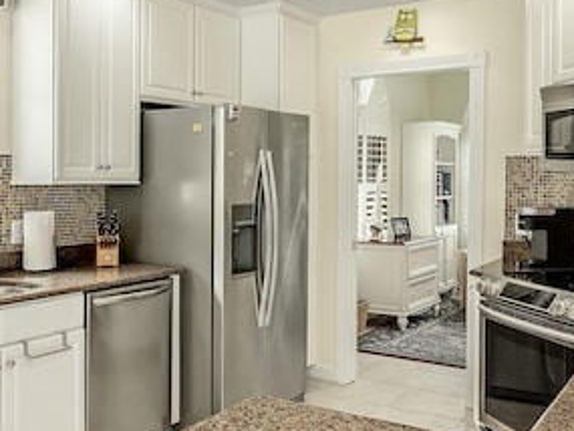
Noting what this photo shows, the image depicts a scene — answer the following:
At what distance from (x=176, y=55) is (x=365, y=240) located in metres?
3.55

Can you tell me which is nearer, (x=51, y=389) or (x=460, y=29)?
(x=51, y=389)

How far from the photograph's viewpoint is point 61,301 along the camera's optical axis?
296cm

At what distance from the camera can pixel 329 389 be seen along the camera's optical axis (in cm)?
484

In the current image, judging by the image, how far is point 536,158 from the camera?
4.22m

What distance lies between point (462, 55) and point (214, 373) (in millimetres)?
2448

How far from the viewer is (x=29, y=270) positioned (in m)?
3.40

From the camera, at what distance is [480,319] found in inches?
144

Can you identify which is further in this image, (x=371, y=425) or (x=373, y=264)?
(x=373, y=264)

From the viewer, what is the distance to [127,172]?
3703 mm

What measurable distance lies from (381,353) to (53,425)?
11.1ft

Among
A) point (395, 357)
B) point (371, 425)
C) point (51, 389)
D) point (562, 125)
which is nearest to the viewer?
point (371, 425)

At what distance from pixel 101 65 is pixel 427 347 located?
3.75 metres

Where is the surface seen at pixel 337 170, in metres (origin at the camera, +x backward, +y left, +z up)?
(-5.00, -0.33, 0.32)

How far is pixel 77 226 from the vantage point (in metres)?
3.79

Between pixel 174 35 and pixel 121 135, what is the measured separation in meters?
0.77

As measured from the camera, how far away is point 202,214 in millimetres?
3683

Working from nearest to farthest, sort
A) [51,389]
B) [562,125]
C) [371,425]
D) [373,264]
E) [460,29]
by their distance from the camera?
[371,425] < [51,389] < [562,125] < [460,29] < [373,264]

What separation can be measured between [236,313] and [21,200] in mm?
1306

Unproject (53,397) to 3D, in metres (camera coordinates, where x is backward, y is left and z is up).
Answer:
(-2.92, 1.00, -0.78)

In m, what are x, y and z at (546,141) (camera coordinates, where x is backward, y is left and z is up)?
(-3.60, -1.23, 0.36)

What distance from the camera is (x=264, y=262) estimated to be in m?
4.04

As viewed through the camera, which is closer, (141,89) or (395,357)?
(141,89)
